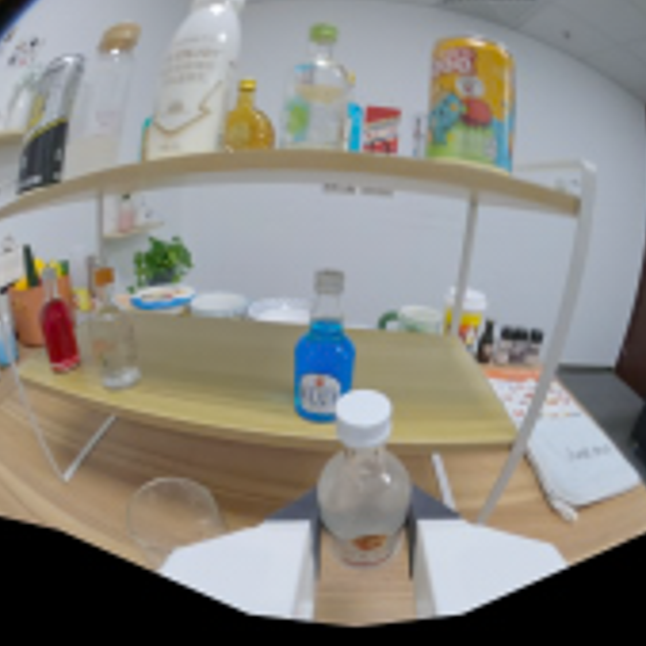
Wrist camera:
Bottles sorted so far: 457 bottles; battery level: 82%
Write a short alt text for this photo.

A gripper holds a small clear bottle with a white cap in front of a two-tier shelf of bottles and other items.

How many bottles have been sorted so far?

So far, 457 bottles have been sorted.

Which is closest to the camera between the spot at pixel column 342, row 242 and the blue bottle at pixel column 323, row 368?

blue bottle at pixel column 323, row 368

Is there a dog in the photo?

No, there is no dog in the photo.

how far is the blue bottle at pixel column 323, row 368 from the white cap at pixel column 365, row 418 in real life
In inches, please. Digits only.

4.6

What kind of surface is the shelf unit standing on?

A wooden tabletop

